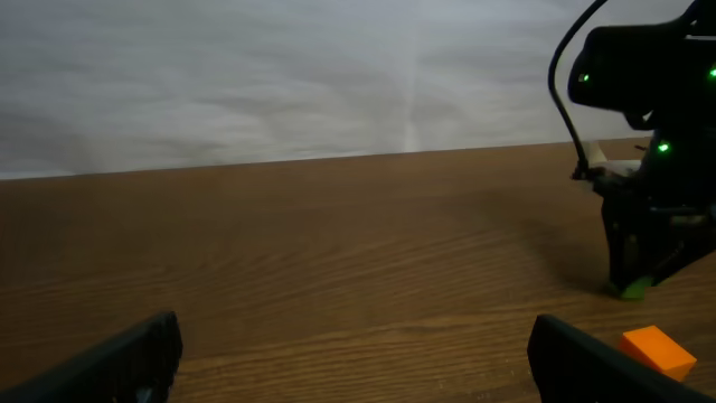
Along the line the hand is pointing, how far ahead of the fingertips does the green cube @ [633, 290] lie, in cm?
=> 21.2 cm along the approach axis.
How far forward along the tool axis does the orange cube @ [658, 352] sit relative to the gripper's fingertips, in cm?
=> Looks like 9.0 cm.
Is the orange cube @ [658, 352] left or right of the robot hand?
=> I'm going with right.
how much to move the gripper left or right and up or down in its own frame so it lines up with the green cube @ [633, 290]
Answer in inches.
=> It's 10.6 in right and 6.2 in down in the gripper's frame.
